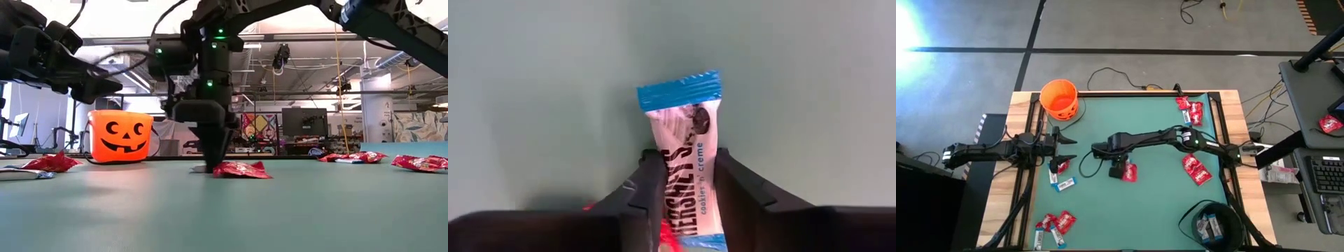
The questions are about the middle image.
How far away from the fingertips is the blue-and-white bar seen at (x=686, y=168)? (in inches)
=> 0.6in.
